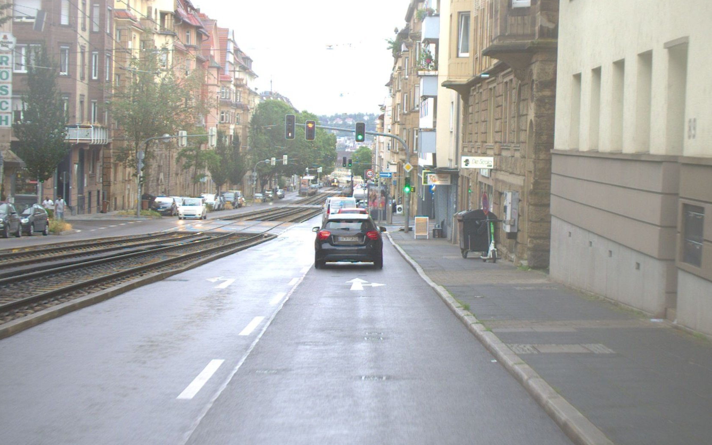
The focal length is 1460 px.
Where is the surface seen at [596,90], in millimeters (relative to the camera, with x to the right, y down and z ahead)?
(4302, -2343, 26220)

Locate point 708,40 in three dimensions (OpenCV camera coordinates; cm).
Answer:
(413, -212, 1716)

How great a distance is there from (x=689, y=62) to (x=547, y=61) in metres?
16.3

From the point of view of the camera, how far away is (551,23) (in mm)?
34793

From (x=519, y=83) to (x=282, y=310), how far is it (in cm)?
2278

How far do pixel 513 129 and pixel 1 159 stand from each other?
37.2 metres

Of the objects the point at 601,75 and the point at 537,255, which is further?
the point at 537,255

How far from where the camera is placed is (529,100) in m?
39.4

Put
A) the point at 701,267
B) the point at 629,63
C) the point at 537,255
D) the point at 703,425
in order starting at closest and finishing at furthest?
the point at 703,425
the point at 701,267
the point at 629,63
the point at 537,255

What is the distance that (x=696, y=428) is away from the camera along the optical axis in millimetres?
9820

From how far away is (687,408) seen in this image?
1080 cm

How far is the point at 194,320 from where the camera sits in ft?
64.3

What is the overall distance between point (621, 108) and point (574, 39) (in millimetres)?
6251

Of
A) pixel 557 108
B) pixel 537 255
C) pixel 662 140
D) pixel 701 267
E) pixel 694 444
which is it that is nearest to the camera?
pixel 694 444

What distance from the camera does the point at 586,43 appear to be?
27.7 meters

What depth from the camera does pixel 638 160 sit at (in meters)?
21.2

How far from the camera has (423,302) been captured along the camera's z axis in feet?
80.6

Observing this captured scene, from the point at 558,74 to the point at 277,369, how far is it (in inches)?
846

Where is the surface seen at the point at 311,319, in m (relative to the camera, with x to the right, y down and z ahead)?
(-0.62, 1.34, 20.33)

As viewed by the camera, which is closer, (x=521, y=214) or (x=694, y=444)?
(x=694, y=444)

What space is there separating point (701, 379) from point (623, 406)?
6.51ft

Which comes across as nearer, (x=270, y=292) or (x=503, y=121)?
(x=270, y=292)

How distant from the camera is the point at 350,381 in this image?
43.0 feet
